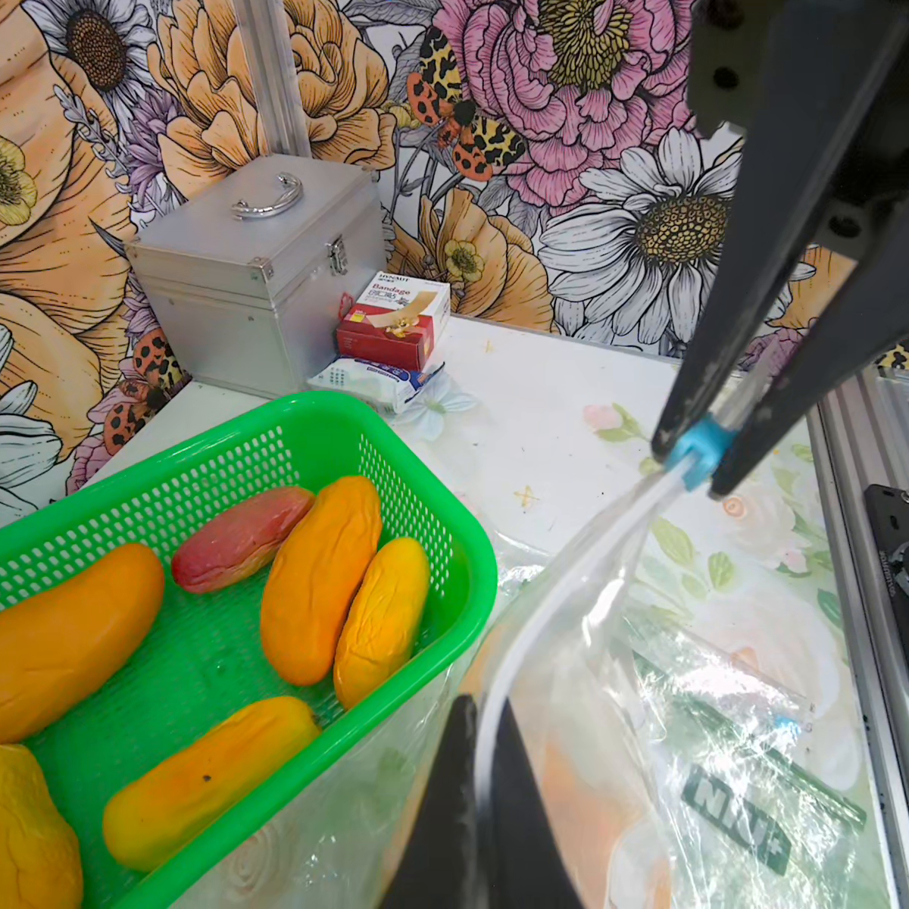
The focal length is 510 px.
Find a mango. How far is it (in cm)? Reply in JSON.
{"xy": [28, 664], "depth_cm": 33.0}
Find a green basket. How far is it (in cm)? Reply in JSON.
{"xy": [119, 743], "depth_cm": 35.4}
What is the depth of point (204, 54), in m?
0.550
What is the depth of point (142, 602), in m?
0.373
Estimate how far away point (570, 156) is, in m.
0.604
